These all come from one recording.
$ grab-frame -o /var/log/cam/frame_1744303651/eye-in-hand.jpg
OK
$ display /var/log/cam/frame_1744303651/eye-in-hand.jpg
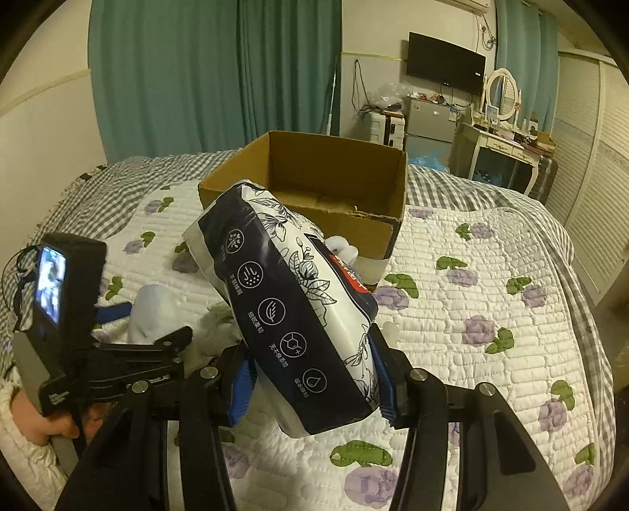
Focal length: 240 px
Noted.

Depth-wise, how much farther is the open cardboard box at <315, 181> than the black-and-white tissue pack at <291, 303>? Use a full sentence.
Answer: Along the viewing axis, the open cardboard box at <315, 181> lies beyond the black-and-white tissue pack at <291, 303> by 29.6 cm.
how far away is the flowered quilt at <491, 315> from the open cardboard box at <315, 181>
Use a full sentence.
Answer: The open cardboard box at <315, 181> and the flowered quilt at <491, 315> sit about 33.1 cm from each other.
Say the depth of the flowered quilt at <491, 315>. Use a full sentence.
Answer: The estimated depth of the flowered quilt at <491, 315> from the camera is 23.2 cm.
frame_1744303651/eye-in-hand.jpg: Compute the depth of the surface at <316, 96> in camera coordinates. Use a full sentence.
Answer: From the lens, the surface at <316, 96> is about 182.4 cm away.
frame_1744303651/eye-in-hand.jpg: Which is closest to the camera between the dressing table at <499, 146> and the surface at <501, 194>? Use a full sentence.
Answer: Comparing the dressing table at <499, 146> and the surface at <501, 194>, the smaller distance from the camera belongs to the surface at <501, 194>.
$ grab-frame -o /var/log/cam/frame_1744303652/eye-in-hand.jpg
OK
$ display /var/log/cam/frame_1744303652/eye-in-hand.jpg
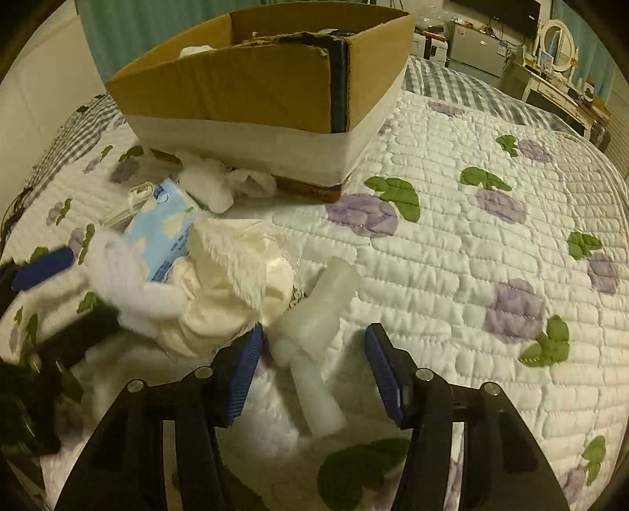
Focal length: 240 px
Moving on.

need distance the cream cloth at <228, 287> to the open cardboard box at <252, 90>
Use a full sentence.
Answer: The cream cloth at <228, 287> and the open cardboard box at <252, 90> are 9.2 cm apart.
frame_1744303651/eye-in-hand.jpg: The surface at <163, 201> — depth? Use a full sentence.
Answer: From the lens, the surface at <163, 201> is about 41.2 cm away.
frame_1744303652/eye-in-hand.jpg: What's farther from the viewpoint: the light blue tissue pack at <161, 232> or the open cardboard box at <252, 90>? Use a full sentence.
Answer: Of the light blue tissue pack at <161, 232> and the open cardboard box at <252, 90>, the one with the larger depth is the light blue tissue pack.
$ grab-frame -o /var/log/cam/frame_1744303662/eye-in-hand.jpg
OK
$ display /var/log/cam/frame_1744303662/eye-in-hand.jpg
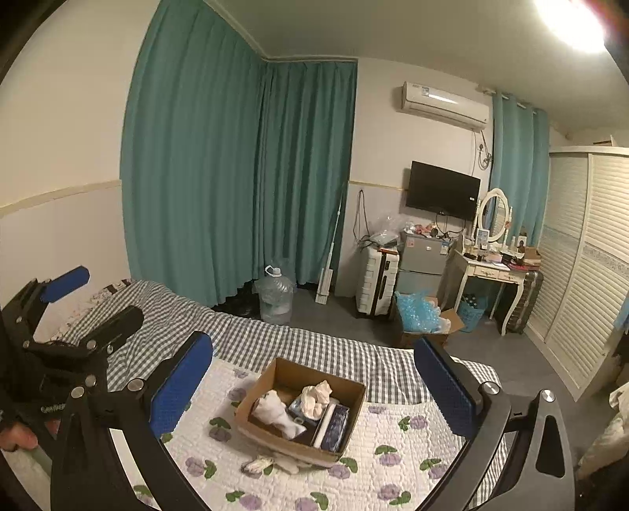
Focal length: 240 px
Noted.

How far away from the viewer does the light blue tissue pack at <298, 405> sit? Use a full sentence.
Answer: The light blue tissue pack at <298, 405> has a depth from the camera of 46.4 cm.
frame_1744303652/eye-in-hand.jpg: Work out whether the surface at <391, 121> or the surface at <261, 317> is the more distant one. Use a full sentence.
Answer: Ranking the surface at <391, 121> and the surface at <261, 317> by depth, the farther comes out as the surface at <391, 121>.
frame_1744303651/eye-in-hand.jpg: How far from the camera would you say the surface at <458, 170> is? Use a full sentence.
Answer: The z-distance from the camera to the surface at <458, 170> is 175.8 cm.
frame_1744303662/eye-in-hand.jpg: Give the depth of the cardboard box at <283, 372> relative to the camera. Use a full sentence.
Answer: The camera sees the cardboard box at <283, 372> at a depth of 53.7 cm.
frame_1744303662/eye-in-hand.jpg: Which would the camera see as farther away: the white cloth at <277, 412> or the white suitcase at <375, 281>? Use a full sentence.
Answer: Given the white cloth at <277, 412> and the white suitcase at <375, 281>, the farther one from the lens is the white suitcase.
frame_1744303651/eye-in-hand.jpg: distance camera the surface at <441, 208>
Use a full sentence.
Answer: The camera depth at the surface at <441, 208> is 40.2 cm.
